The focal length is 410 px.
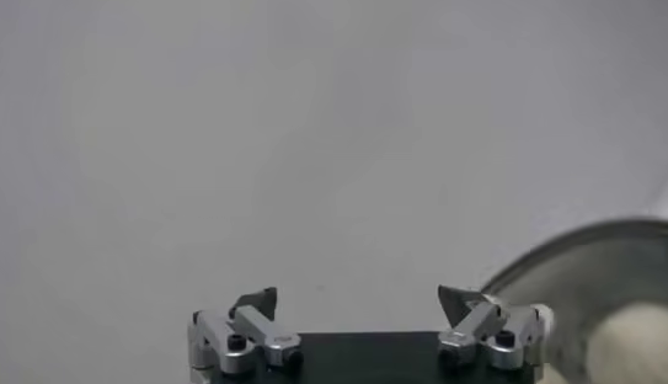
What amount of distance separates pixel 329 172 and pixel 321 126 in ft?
0.226

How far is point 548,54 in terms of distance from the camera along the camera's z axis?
61.1cm

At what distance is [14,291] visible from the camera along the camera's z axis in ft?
1.888

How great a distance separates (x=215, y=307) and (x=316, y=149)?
10.67 inches

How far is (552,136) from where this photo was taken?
605mm

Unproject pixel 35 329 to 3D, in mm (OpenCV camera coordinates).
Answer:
(-431, 198, 576)

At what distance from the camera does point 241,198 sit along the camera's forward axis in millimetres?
587

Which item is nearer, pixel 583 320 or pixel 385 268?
pixel 583 320

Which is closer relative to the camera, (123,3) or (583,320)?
(583,320)

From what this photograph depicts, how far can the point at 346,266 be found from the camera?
1.929 feet

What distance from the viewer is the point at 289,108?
1.943 ft

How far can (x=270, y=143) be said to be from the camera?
1.935ft

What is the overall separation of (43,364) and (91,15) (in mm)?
509

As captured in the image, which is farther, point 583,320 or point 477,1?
point 477,1

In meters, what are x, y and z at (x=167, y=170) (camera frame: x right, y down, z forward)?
(-0.240, -0.031, 0.585)

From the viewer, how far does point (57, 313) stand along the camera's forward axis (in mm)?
577

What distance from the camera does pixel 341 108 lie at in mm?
593

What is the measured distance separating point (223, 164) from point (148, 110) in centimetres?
13.3

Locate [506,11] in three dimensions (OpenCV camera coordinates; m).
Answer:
(0.261, -0.272, 0.610)

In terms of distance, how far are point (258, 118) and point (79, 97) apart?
259 millimetres

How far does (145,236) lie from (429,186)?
420mm
